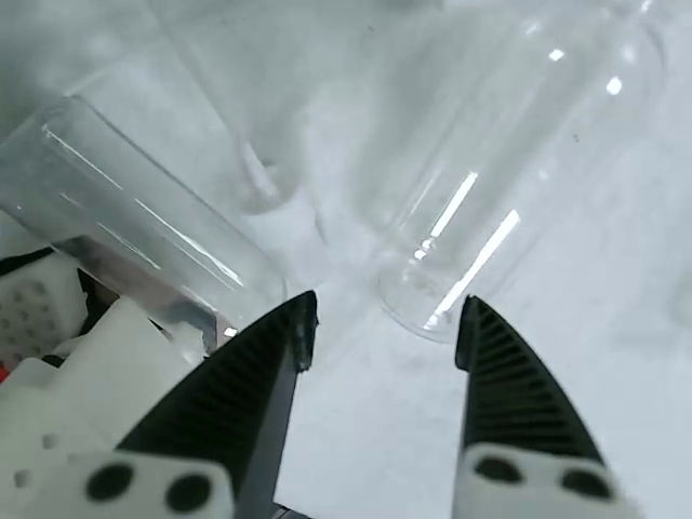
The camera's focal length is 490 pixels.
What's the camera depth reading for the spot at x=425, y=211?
Depth: 6.8 inches.
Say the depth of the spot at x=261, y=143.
That's 6.5 inches.
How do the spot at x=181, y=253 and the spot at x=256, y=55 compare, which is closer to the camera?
The spot at x=256, y=55 is in front.
